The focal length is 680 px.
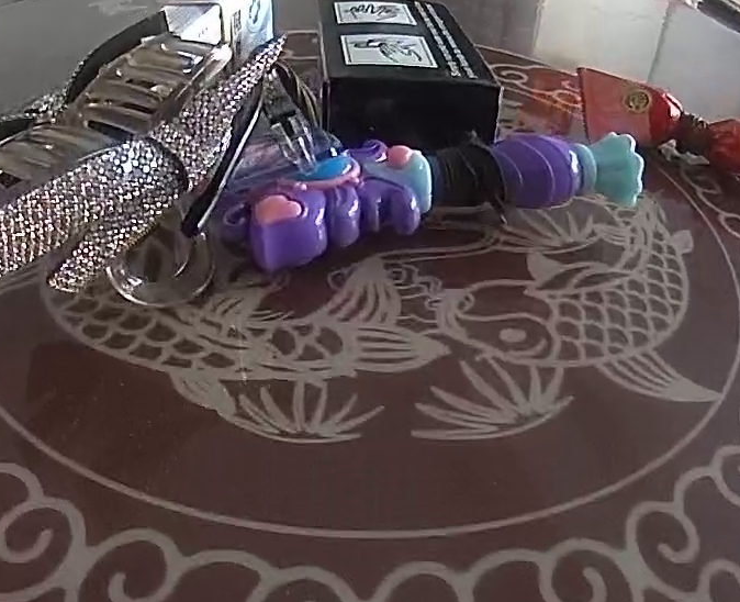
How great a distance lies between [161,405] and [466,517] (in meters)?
0.066

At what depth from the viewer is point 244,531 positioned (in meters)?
0.114

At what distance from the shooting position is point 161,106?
0.138 m

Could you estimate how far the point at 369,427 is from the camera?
134 mm

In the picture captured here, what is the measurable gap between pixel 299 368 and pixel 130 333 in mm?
41

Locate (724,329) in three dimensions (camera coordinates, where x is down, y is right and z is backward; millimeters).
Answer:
(2, 99, -172)

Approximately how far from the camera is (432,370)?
14.7 centimetres

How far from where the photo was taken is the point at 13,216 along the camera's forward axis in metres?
0.115

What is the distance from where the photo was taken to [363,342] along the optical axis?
15.2 centimetres

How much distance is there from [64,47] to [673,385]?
30.9 centimetres

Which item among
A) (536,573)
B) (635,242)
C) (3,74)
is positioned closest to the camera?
(536,573)

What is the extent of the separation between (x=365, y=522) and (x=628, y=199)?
0.417 ft

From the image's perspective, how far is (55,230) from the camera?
0.121 m

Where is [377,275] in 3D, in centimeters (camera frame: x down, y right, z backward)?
(-0.7, 0.2, -17.0)

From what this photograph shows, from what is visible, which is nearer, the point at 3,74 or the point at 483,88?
the point at 483,88

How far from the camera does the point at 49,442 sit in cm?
12.5

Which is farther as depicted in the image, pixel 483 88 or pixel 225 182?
pixel 483 88

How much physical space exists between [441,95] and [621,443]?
4.54 inches

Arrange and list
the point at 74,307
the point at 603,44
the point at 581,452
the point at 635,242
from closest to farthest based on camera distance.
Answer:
the point at 581,452, the point at 74,307, the point at 635,242, the point at 603,44

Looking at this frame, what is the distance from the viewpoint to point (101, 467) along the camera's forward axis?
0.398 feet

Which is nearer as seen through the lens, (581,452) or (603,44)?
(581,452)

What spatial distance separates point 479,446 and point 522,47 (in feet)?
0.842

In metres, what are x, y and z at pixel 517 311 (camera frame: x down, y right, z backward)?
(0.002, 0.037, -0.165)
